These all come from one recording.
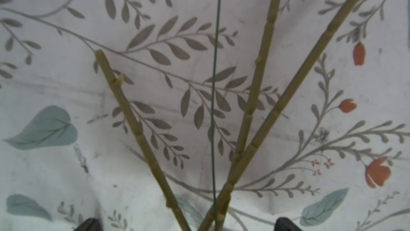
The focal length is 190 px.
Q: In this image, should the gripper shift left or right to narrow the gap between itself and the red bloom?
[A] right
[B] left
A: A
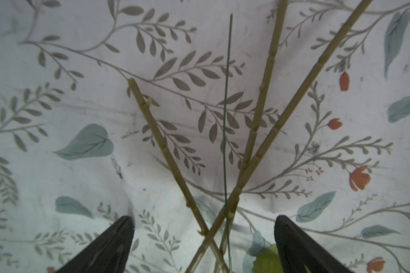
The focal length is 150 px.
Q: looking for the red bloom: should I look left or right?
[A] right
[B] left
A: A
